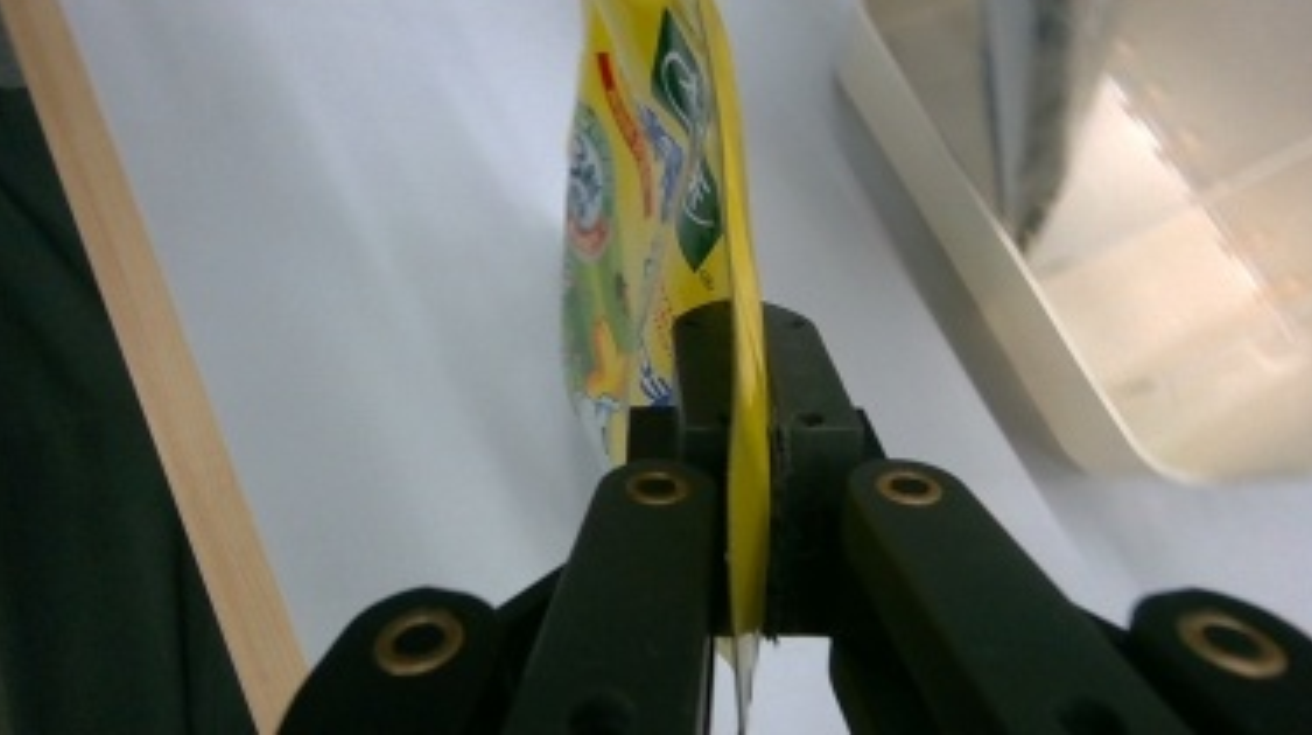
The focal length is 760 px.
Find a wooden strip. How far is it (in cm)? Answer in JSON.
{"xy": [141, 351], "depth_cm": 27.5}
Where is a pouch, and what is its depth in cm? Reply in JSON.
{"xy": [649, 159], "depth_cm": 13.5}
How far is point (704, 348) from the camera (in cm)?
10.1
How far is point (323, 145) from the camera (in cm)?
30.4
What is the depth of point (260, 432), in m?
0.269
